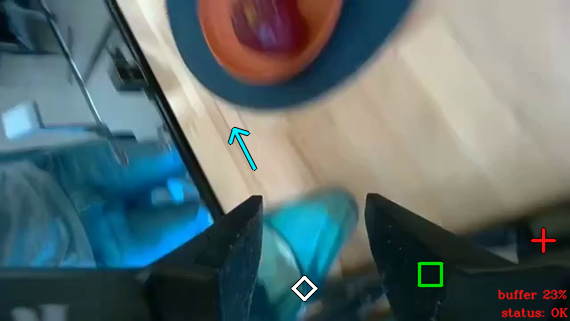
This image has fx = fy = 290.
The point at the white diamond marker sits 23 centimeters from the camera.
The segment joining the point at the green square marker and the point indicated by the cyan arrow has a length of 37 centimeters.
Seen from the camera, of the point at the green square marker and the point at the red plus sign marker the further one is the point at the red plus sign marker.
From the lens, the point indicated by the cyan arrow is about 42 centimeters away.
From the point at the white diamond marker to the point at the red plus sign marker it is 19 centimeters.
